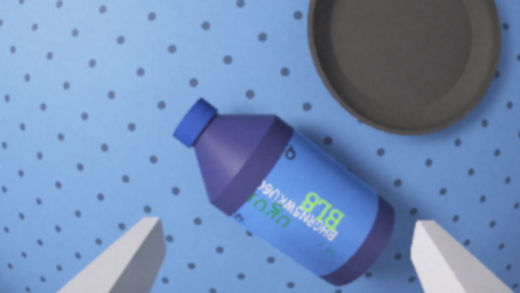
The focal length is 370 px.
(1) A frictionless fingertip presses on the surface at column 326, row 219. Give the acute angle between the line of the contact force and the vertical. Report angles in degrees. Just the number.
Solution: 14
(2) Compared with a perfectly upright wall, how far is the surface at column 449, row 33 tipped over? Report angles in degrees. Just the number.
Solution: 90
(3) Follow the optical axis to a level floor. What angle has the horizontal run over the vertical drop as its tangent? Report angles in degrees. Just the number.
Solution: 12
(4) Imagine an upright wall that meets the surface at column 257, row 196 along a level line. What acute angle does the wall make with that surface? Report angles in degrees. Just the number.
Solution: 84
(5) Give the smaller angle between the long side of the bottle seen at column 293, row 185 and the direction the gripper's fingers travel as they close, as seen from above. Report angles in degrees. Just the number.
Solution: 38
